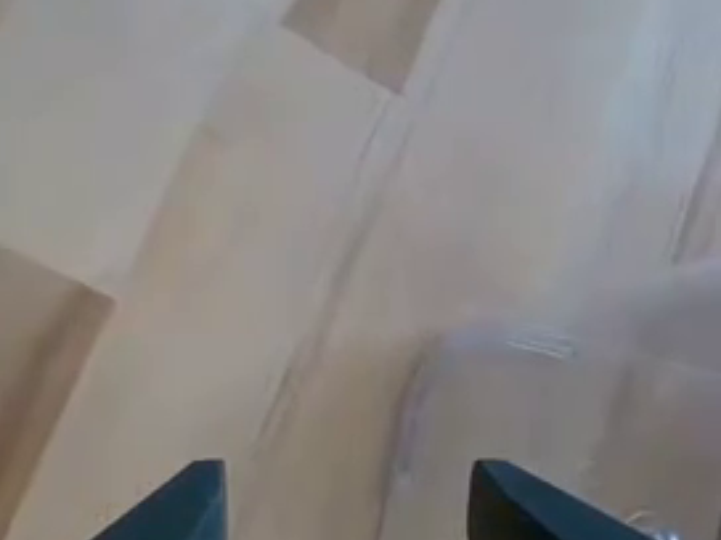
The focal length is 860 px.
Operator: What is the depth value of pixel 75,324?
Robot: 16.5 cm
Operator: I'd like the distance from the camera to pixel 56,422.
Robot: 16.2 cm
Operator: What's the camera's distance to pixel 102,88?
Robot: 17.2 cm
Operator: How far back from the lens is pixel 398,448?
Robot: 19.0 cm
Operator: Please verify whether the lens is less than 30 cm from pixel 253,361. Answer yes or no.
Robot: yes
